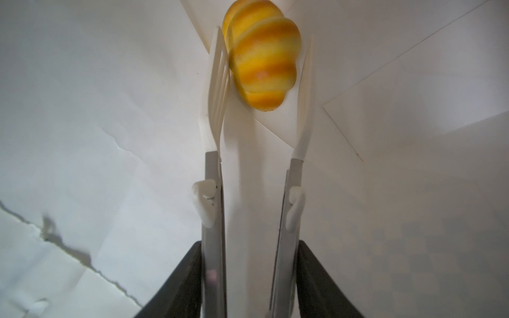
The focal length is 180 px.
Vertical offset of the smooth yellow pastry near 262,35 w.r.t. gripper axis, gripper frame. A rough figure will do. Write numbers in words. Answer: up one hundred millimetres
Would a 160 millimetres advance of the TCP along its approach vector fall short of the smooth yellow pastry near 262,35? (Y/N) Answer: N
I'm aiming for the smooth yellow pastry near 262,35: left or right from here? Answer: right
